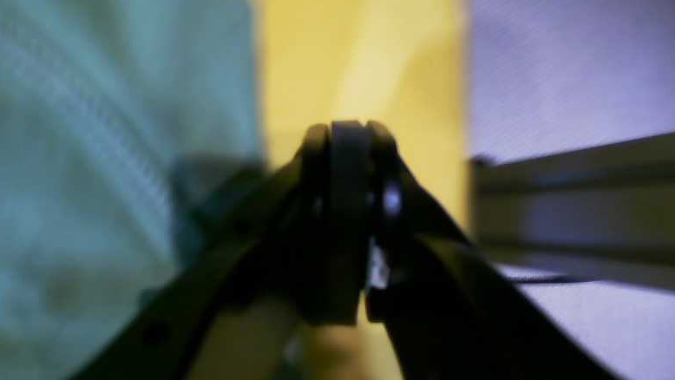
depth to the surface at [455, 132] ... 17.6 cm
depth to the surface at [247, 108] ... 14.7 cm
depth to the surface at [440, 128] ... 17.3 cm
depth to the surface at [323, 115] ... 15.5 cm
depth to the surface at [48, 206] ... 12.3 cm
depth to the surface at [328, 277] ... 10.0 cm
